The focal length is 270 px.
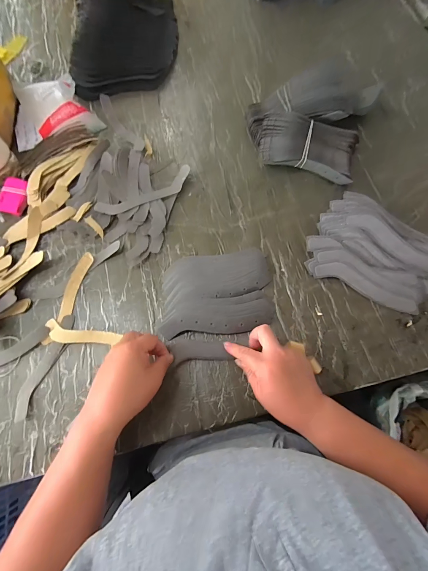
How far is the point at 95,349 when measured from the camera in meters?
0.407

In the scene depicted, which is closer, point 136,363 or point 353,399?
point 136,363

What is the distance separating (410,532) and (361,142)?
584 millimetres

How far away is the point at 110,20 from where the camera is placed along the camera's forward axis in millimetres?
545

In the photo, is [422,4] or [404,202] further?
[422,4]

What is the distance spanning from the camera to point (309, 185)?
0.499 m

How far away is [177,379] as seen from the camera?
391mm

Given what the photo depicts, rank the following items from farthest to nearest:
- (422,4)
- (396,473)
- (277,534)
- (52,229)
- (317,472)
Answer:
(422,4), (52,229), (396,473), (317,472), (277,534)

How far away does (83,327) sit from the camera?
418 millimetres

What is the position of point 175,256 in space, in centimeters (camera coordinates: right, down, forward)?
(-6.6, -4.9, 45.6)

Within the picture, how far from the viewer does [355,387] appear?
38.4 cm

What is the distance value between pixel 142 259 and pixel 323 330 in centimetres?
31.0

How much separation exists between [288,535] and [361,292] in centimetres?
33.5

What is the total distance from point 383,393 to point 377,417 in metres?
0.041

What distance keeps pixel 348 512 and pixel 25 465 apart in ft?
1.272

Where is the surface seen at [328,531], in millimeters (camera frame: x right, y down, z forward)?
(84, 180, 197)

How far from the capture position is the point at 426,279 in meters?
0.414

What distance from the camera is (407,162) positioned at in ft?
1.666

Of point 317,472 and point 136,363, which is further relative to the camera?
point 136,363

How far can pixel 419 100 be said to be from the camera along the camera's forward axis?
55.4cm

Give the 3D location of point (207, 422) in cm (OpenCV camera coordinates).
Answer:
(-0.9, 18.9, 37.0)

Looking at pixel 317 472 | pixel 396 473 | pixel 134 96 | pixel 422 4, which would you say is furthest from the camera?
pixel 422 4

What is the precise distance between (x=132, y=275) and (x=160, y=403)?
0.202 metres
